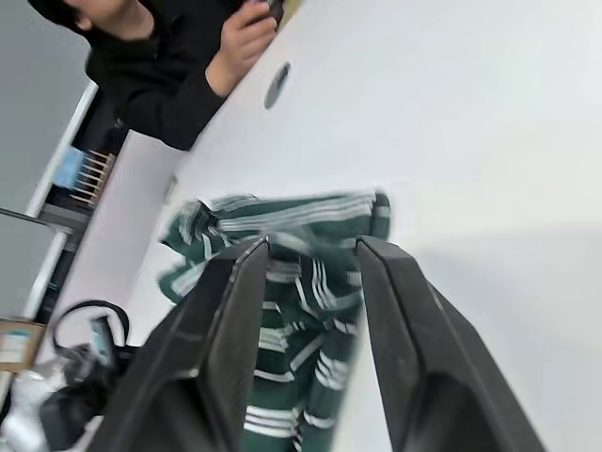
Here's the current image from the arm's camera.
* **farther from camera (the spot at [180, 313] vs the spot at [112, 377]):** The spot at [112, 377].
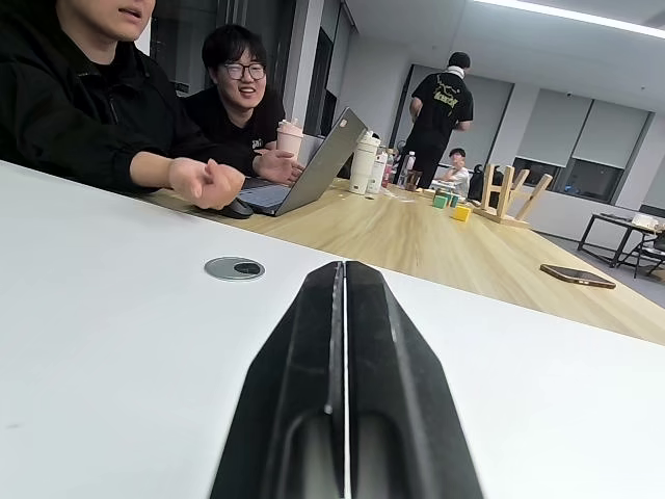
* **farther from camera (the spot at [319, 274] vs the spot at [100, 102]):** The spot at [100, 102].
